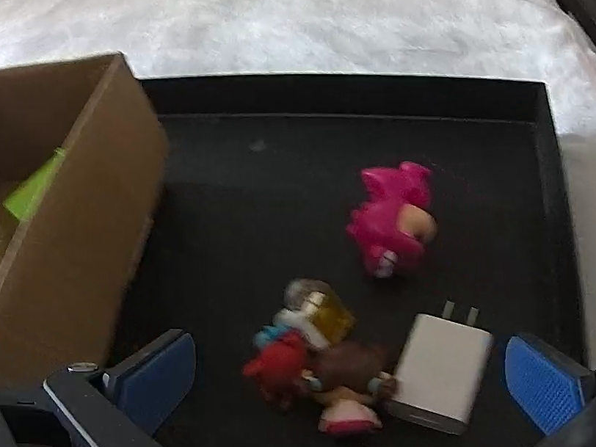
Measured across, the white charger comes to 37 mm.
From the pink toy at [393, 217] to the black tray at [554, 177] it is 99 mm.
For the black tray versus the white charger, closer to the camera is the white charger.
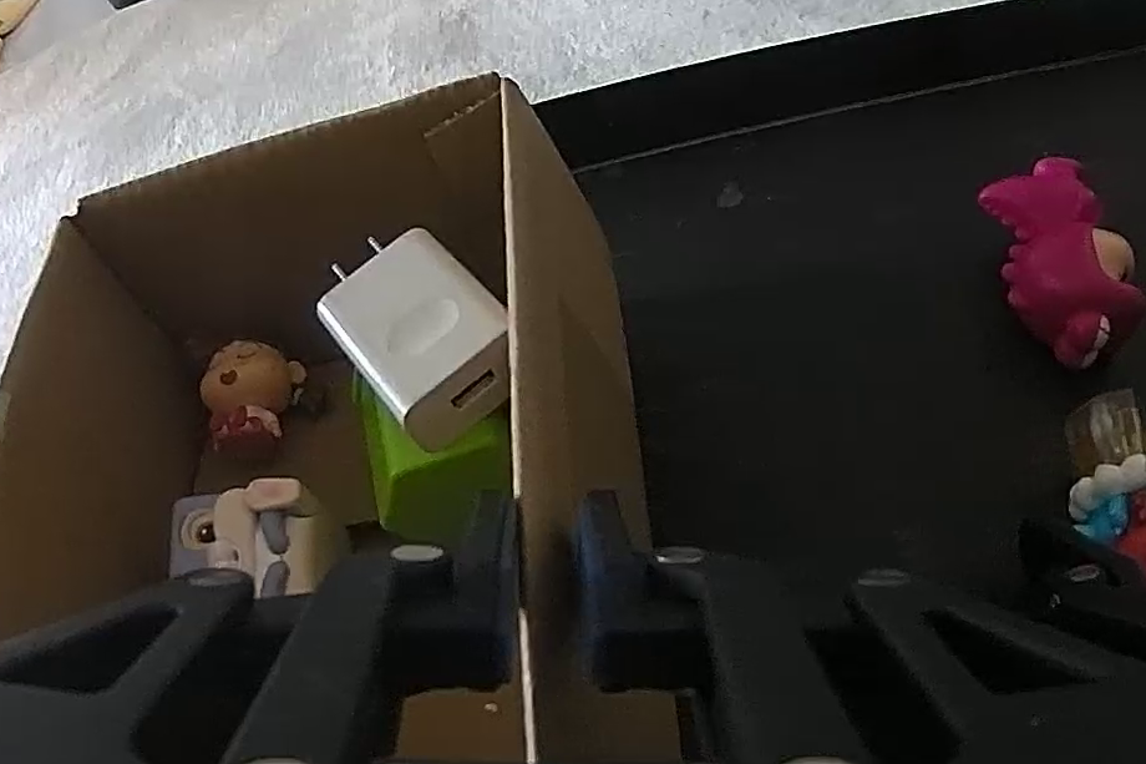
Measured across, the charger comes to 37 mm.
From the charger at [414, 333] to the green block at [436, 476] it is 36 mm.
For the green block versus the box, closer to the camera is the box.
